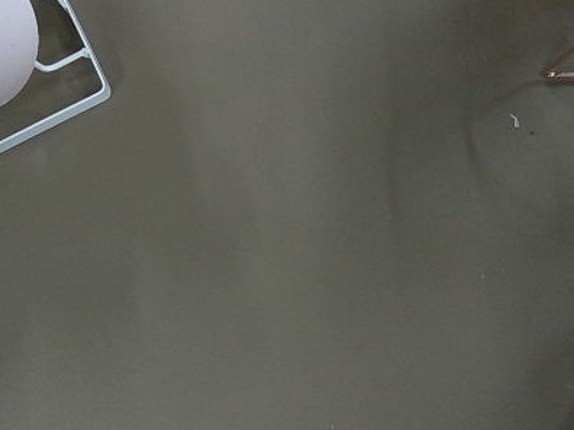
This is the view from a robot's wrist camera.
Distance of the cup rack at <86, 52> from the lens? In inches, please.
14.5 in.
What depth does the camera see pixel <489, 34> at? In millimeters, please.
387 mm.
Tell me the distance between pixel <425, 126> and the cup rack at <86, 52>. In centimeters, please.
19.5 cm.
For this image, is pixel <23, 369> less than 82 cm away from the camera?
Yes.
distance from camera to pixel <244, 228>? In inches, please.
14.8 in.
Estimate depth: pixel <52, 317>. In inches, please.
14.5 in.
